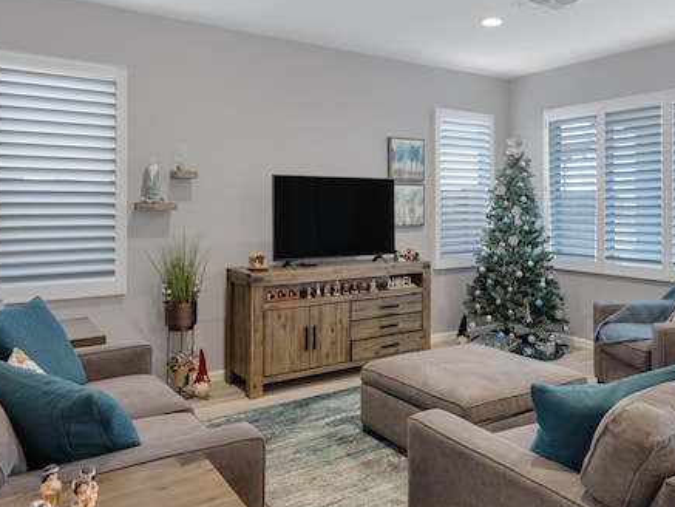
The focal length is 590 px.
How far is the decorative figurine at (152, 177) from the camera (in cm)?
419.1
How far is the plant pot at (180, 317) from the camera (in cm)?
414.1
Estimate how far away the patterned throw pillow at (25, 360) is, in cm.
227.0
